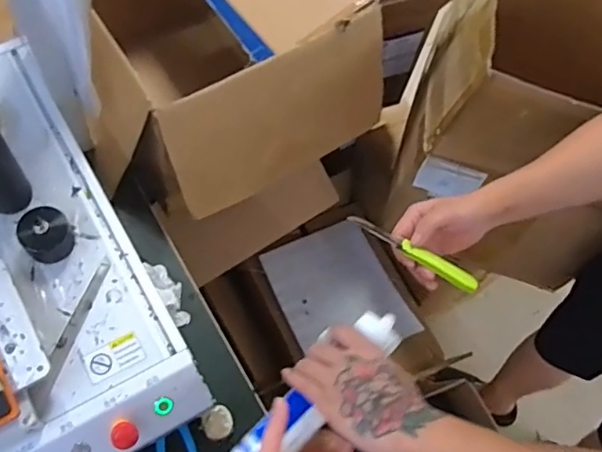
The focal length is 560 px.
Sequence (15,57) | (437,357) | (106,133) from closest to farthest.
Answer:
(15,57)
(106,133)
(437,357)

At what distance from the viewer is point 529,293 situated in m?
1.632

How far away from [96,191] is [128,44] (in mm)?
574

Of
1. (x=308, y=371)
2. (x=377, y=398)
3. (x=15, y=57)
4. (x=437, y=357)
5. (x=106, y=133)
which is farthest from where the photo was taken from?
(x=437, y=357)

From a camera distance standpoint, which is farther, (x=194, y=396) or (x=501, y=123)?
(x=501, y=123)

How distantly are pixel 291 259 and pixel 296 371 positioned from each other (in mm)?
812

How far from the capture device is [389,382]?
1.715ft

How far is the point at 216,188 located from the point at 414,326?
74.2cm

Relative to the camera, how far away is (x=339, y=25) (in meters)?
0.840

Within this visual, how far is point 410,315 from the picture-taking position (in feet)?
4.590

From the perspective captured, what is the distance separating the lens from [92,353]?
1.923ft

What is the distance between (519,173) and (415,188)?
335mm

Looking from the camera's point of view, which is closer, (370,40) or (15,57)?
(15,57)

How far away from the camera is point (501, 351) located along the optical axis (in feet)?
5.419

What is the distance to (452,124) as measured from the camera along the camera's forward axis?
95.2cm

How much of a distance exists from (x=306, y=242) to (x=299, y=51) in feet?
2.098

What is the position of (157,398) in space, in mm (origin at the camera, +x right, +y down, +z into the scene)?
(-158, 188, 579)

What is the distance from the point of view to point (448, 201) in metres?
0.743

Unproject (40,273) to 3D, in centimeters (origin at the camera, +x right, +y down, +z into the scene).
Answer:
(-30.9, 5.6, 62.0)

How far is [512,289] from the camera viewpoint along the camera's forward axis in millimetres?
1667

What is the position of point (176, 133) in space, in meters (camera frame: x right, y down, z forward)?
(-0.173, -0.125, 0.756)

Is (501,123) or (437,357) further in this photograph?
(437,357)

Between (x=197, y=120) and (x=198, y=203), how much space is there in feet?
0.438
